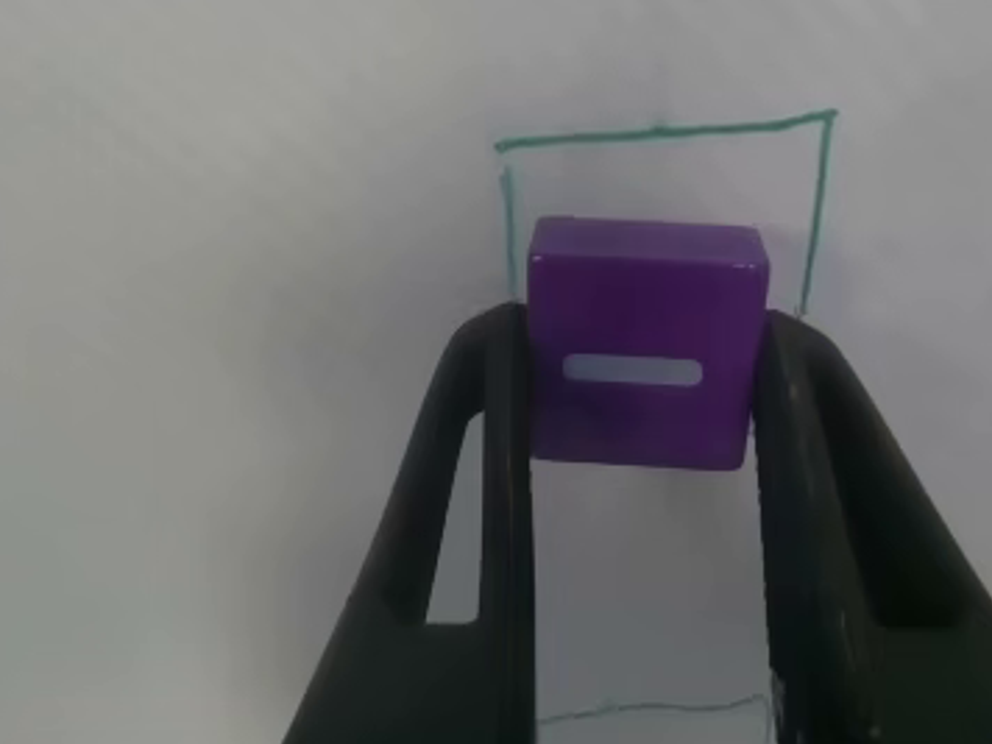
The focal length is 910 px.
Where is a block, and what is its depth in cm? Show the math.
Location: (645, 316)
Edges: (636, 462), (651, 223)
Span in pixels = sqrt((651 - 636)^2 + (462 - 223)^2) = 239 px
Physical span: about 3.2 cm
Depth = focal length * physical span / span in pixels = 910 * 3.2 / 239 = 12.2 cm
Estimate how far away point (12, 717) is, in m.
0.18
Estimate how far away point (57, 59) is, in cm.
12.2
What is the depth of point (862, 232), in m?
0.13
